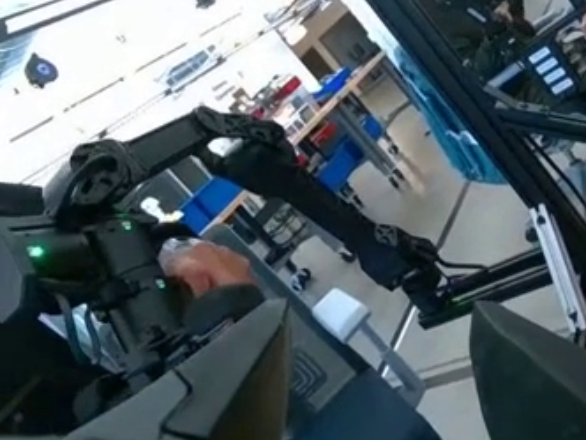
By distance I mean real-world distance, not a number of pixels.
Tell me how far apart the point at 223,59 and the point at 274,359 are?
5137 millimetres

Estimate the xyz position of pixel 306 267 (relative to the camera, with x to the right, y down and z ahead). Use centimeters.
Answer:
(11.2, 37.5, 451.4)

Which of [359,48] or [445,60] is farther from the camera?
[359,48]

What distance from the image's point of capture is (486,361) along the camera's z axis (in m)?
0.10

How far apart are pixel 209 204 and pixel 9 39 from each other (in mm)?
1449

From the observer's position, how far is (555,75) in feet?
6.08

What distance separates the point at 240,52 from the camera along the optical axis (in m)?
5.01

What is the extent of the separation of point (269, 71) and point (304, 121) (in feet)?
1.79

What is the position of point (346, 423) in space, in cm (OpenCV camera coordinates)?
(13.9, 51.6, 144.4)

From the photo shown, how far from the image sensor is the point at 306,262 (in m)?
4.57

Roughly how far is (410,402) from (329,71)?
4.16 m

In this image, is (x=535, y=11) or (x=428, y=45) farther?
(x=535, y=11)

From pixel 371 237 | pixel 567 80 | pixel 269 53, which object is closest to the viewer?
pixel 371 237

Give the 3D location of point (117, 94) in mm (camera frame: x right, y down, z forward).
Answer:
(-1425, -1023, 4805)

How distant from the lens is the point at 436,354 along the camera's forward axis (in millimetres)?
2500

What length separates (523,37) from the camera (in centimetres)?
191.8

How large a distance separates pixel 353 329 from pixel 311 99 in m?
4.05

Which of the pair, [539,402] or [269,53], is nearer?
[539,402]

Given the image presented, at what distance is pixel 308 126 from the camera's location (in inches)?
194.47

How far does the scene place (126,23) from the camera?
481.2 centimetres

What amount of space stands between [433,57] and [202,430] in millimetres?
627

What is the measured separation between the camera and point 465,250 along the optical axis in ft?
10.36

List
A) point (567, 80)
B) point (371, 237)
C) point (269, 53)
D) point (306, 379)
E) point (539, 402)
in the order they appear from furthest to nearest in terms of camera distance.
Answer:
point (269, 53) → point (567, 80) → point (306, 379) → point (371, 237) → point (539, 402)
